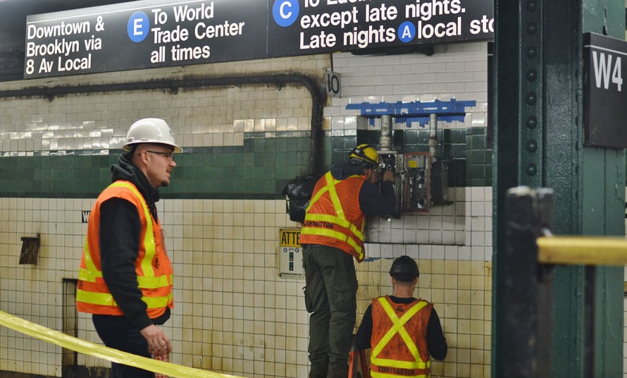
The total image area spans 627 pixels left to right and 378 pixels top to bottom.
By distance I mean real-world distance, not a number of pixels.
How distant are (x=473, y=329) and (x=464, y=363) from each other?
0.99ft

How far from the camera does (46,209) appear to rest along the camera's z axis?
8680 mm

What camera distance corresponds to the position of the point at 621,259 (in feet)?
6.62

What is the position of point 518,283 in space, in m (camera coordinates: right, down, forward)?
(0.51, 0.24, 2.06)

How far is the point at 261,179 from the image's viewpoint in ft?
25.1

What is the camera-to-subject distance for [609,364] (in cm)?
353

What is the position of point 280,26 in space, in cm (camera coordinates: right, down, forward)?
(-25, -123, 623)

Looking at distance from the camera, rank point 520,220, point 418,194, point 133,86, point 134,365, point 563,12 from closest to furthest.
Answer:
1. point 520,220
2. point 563,12
3. point 134,365
4. point 418,194
5. point 133,86

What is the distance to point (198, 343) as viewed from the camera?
7891 millimetres

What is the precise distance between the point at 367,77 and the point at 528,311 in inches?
207

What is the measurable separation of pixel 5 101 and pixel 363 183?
14.6 feet

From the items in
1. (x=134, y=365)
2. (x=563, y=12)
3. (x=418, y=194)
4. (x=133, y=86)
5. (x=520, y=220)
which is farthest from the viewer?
(x=133, y=86)

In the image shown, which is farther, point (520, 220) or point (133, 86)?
point (133, 86)

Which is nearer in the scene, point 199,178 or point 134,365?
point 134,365

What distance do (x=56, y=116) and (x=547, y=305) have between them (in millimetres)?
7419

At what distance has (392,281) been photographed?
6.22 m

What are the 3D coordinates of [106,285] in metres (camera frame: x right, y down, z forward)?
(-1.15, 0.54, 4.54)

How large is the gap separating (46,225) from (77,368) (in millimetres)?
1543

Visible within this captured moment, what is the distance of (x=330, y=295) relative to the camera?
692 centimetres

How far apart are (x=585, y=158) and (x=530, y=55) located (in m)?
0.48

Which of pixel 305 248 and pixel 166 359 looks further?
pixel 305 248

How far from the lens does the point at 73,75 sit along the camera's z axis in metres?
7.63

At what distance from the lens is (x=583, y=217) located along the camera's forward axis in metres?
3.36
